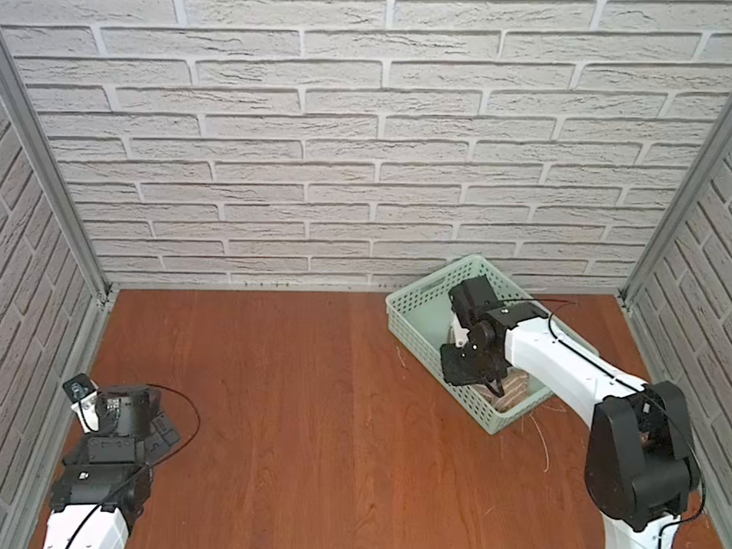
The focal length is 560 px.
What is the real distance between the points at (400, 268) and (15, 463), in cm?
83.2
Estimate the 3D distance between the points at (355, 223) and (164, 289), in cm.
45.5
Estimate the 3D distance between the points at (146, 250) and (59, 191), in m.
0.204
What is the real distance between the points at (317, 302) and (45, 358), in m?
0.546
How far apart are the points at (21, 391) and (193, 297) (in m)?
0.389
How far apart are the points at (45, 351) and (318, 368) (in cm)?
51.6
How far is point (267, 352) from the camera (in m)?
1.122
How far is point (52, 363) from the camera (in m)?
1.083
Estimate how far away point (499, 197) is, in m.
1.093
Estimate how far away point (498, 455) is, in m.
0.982
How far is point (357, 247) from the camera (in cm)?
119.2
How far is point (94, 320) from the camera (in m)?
1.238
